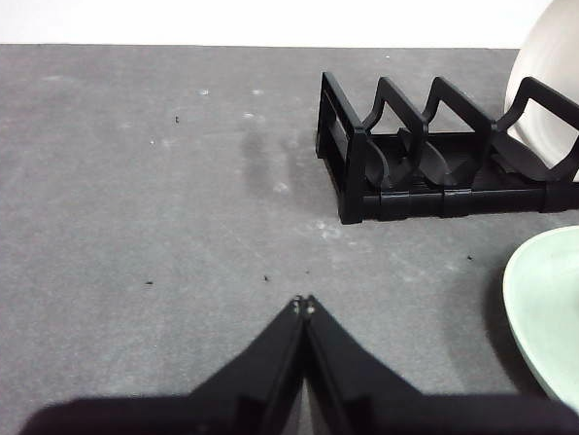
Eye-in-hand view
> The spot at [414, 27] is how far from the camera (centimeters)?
approx. 71.6 cm
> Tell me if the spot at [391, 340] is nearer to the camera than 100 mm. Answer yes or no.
no
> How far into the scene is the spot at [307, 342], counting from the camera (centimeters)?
approx. 10.8 cm
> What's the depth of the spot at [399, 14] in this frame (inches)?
approx. 27.6 in
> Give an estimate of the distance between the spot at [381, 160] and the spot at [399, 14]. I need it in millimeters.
approx. 444 mm
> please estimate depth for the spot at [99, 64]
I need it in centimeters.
approx. 59.3 cm
